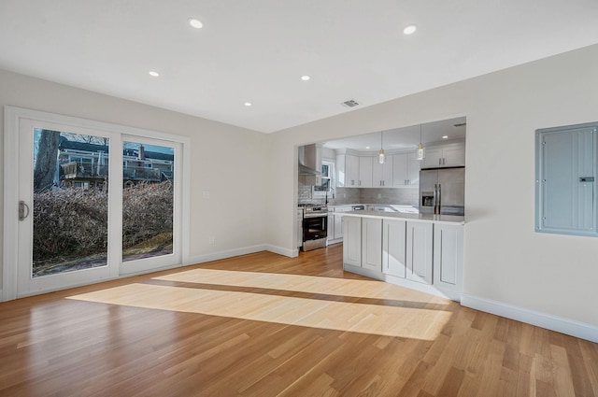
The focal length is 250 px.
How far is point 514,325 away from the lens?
2.40 m

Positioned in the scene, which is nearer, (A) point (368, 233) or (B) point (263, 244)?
(A) point (368, 233)

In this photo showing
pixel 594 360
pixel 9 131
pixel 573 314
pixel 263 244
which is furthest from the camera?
pixel 263 244

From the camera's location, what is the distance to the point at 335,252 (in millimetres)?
5371

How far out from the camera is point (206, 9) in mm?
1788

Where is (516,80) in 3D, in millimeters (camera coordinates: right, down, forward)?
(2215, -1201, 2520)

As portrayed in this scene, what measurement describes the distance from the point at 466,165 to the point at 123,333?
3.89 metres

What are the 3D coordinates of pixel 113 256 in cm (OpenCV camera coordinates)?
(-266, 83, 354)

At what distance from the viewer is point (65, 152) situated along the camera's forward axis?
321 centimetres

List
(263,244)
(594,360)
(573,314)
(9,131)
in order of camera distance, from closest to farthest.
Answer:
(594,360)
(573,314)
(9,131)
(263,244)

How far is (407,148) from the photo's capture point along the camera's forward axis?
6.79 m

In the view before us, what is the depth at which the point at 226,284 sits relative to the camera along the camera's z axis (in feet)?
11.1

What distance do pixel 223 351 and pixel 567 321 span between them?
10.0ft

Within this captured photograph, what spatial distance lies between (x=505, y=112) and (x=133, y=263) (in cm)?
516

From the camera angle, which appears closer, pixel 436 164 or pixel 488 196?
pixel 488 196

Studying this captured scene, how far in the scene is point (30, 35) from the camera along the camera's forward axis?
2.12 m

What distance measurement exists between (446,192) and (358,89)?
4.02 m

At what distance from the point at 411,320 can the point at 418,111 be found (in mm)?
2485

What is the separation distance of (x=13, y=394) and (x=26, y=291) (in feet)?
6.76

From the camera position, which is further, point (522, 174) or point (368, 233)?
point (368, 233)

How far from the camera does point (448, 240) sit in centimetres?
301

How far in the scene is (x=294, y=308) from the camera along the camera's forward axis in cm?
270

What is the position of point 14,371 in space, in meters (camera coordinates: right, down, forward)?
(-1.98, 1.20, 1.72)
